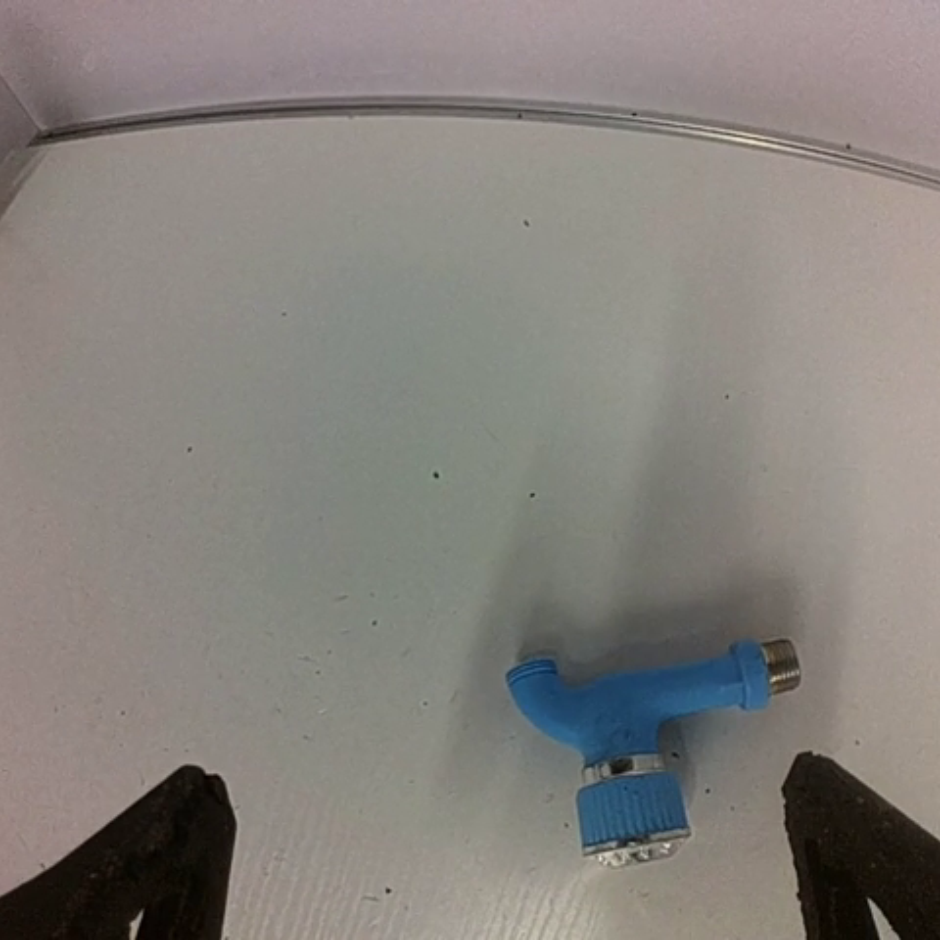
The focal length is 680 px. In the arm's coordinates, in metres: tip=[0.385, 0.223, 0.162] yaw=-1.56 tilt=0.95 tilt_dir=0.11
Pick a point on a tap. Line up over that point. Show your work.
Tap: pixel (645, 715)
Going straight down, the gripper lands at: (568, 799)
Offset right in the picture ≈ 0.028 m
Offset up in the picture ≈ 0.030 m
Picture right, in the arm's axes = (cos(yaw), sin(yaw)) = (cos(-1.56), sin(-1.56)) = (0.011, -1.000)
Picture up, in the arm's axes = (-sin(yaw), cos(yaw)) = (1.000, 0.011)
Move = offset right · picture right + offset up · picture up = 0.028 · (0.011, -1.000) + 0.030 · (1.000, 0.011) = (0.030, -0.028) m
New position = tip + move = (0.385, 0.223) + (0.030, -0.028) = (0.415, 0.195) m
Length of the move = √(0.030² + (-0.028)²) = 0.041 m
Lined up to begin with (within 0.02 m)? 0.041 ≥ 0.02, so no
